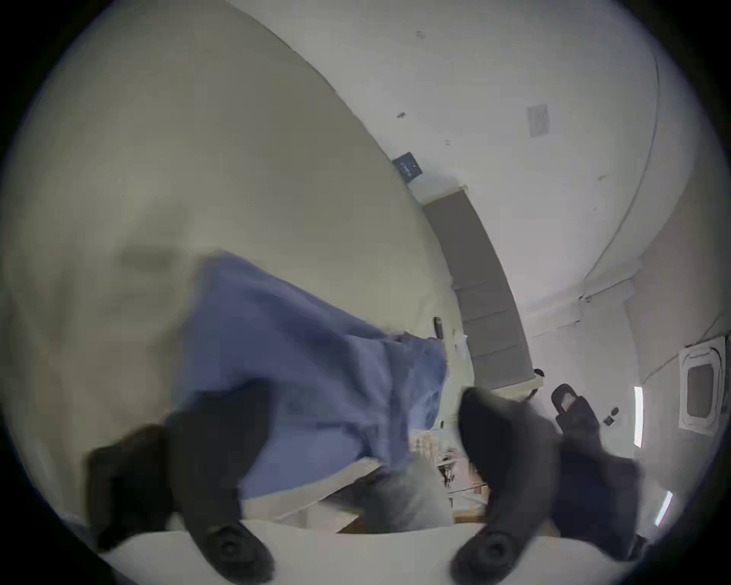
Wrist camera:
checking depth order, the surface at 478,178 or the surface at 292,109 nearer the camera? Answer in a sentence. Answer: Measured from the camera, the closer of the surface at 478,178 and the surface at 292,109 is the surface at 292,109.
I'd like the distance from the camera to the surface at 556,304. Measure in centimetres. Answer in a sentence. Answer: From the lens, the surface at 556,304 is about 316.2 centimeters away.
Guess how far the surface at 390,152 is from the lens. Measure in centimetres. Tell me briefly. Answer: The surface at 390,152 sits 101.1 centimeters from the camera.
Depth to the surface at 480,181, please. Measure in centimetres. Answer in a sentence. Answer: From the viewpoint of this photo, the surface at 480,181 is 119.4 centimeters away.
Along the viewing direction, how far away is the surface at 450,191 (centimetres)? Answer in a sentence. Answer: The range from the camera to the surface at 450,191 is 123.2 centimeters.
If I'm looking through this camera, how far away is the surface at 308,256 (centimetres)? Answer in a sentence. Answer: The surface at 308,256 has a depth from the camera of 23.2 centimeters.
